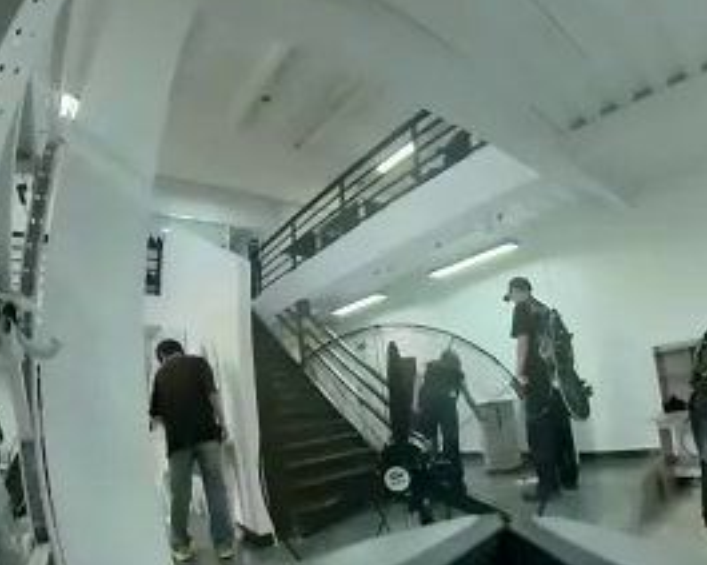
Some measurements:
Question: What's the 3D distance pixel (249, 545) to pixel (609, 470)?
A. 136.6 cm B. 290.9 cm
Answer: B.

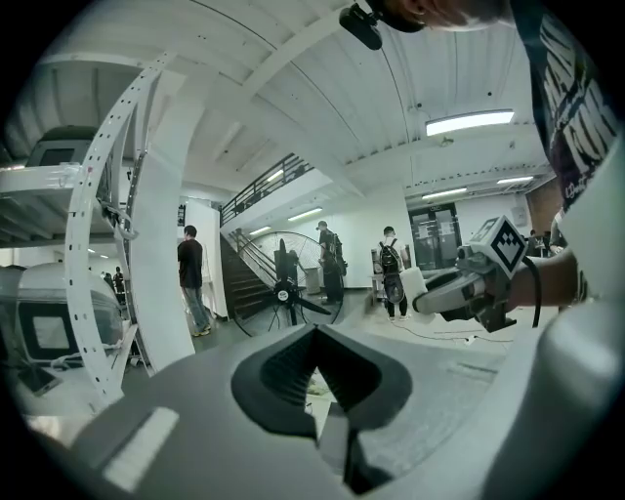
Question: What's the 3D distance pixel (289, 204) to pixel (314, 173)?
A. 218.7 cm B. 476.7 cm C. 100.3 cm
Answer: C.

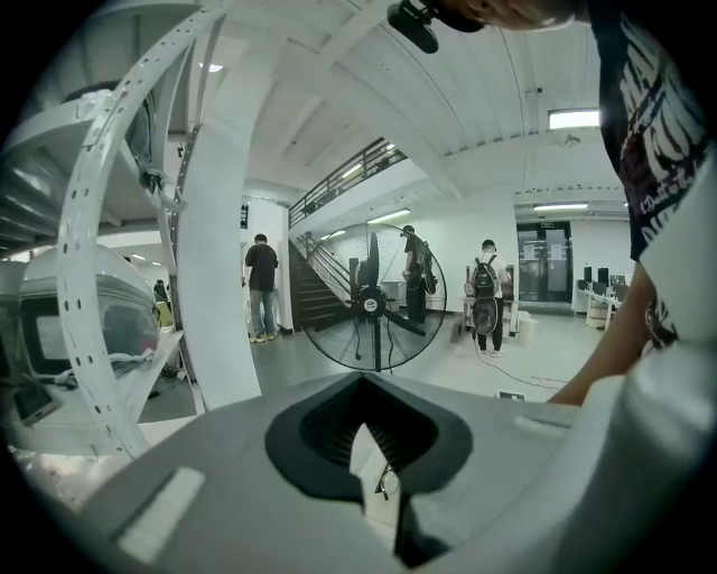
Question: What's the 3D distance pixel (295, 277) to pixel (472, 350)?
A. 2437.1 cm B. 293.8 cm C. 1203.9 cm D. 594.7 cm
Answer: B.

